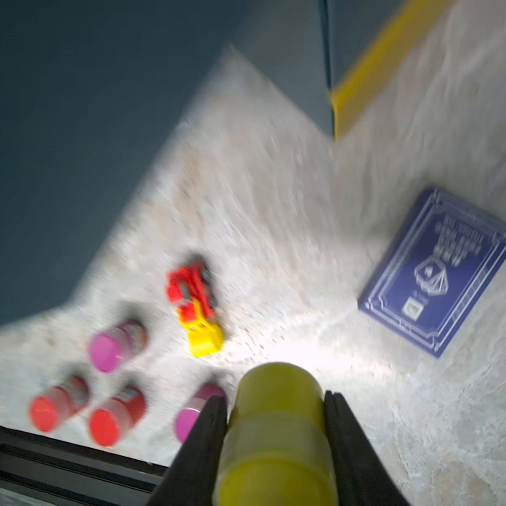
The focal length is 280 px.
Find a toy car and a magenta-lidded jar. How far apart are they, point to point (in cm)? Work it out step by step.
Toy car: pixel (189, 290), depth ≈ 21.7 cm
Magenta-lidded jar: pixel (183, 417), depth ≈ 21.5 cm
Difference in the image plane ≈ 8.9 cm
Depth difference = 21.7 - 21.5 = 0.2 cm
Straight-line distance = √(difference in the image plane² + depth difference²) = √(8.9² + 0.2²) = 8.9 cm
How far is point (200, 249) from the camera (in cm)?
23.9
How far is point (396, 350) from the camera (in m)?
0.213
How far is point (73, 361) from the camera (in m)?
0.276
